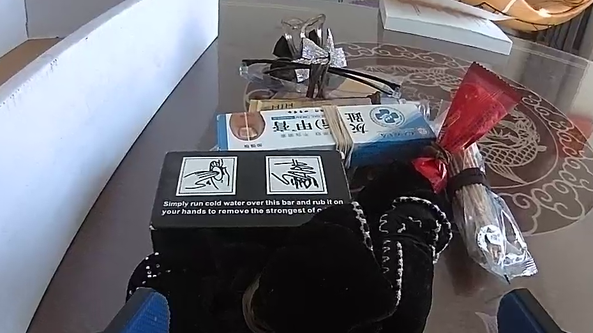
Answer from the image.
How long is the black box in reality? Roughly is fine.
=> 103 mm
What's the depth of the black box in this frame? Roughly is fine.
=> 194 mm
